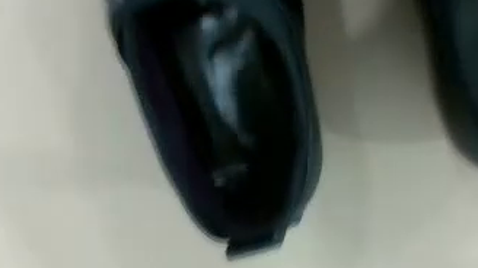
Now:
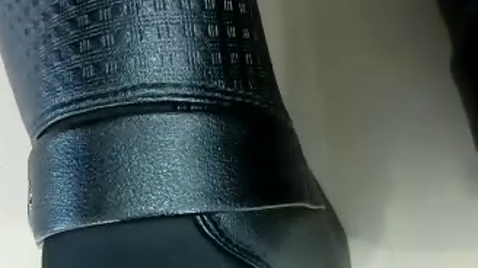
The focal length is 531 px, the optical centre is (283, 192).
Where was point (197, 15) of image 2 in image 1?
out of view
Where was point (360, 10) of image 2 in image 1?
out of view
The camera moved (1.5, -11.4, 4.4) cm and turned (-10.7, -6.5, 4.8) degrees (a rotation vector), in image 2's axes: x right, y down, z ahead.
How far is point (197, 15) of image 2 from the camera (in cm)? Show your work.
In image 1: out of view, so can't triangulate
Depth by eye ≈ 11.5 cm
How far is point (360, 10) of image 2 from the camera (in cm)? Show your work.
In image 1: out of view, so can't triangulate
Depth by eye ≈ 16.4 cm
